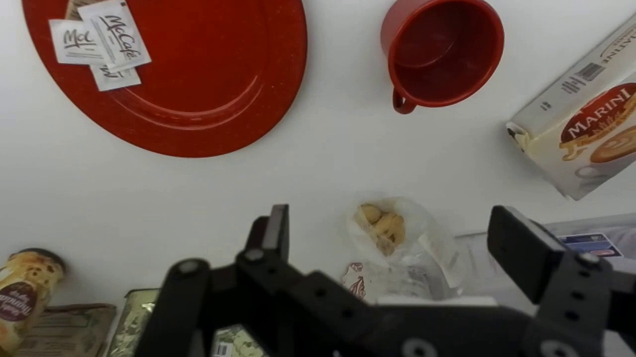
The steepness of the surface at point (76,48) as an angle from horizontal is 6 degrees.
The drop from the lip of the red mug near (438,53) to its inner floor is 8.1 cm.
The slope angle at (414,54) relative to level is 2 degrees.
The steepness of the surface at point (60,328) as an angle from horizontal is 84 degrees.
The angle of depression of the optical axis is 55 degrees.
